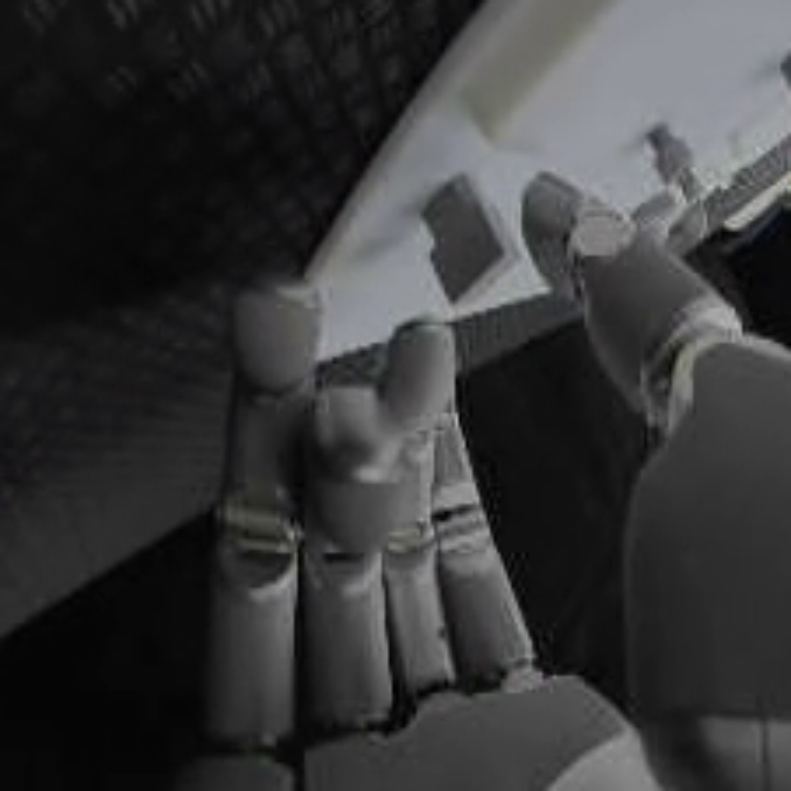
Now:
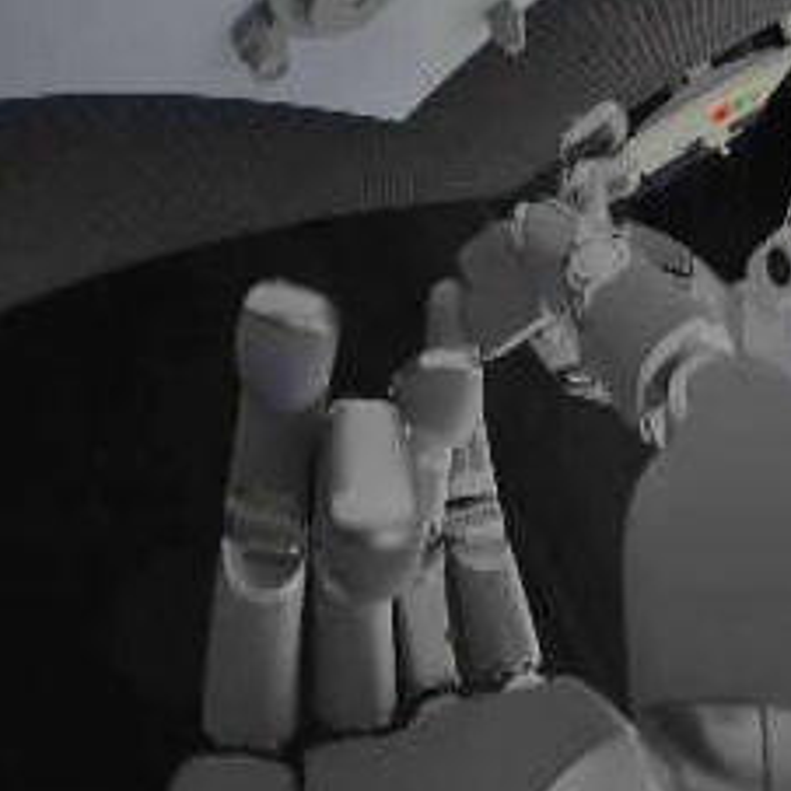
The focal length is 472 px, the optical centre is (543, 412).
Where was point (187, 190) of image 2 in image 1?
[494, 338]
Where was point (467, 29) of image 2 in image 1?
[669, 222]
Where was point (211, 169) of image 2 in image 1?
[511, 324]
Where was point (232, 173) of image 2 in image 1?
[518, 323]
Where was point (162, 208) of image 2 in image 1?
[476, 350]
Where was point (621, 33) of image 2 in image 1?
[748, 180]
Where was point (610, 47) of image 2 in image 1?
[740, 189]
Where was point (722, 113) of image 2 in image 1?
out of view
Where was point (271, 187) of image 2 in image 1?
[529, 325]
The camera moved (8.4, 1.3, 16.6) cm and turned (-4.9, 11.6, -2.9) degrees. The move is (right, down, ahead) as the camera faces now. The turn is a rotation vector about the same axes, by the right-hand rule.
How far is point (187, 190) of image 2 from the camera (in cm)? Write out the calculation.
Same point in image 1: (494, 338)
Lens distortion: too large to triangulate
Estimated depth ≈ 21.2 cm
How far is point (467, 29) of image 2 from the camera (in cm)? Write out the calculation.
Same point in image 1: (669, 222)
Lens distortion: too large to triangulate
Estimated depth ≈ 24.5 cm
